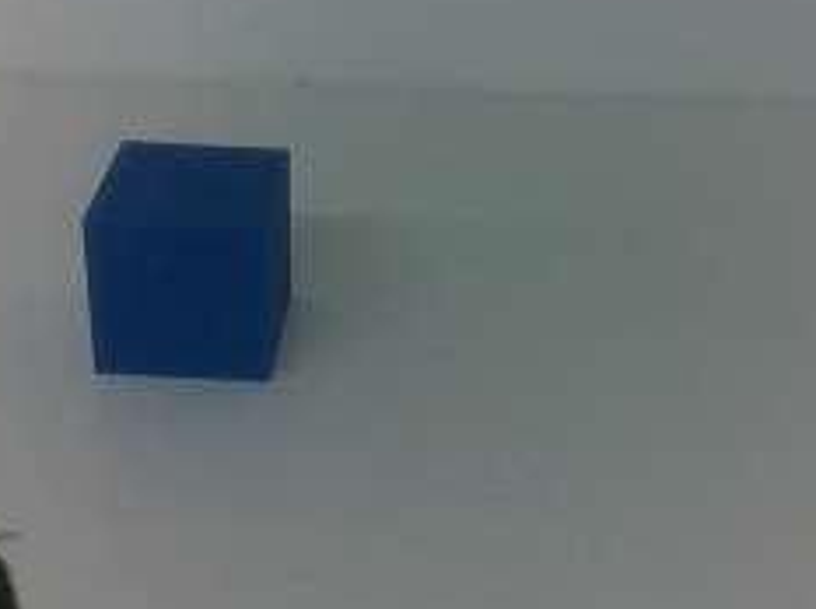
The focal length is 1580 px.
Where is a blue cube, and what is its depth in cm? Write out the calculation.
Pixel: (183, 260)
Edge pixels: (185, 145), (185, 376)
Apparent size = 376 − 145 = 231 px
True size ≈ 7.0 cm
Depth = focal length × true size / apparent size = 1580 × 7.0 / 231 = 47.9 cm
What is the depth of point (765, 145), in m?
0.60
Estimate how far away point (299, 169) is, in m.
0.57
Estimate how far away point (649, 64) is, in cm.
64.0
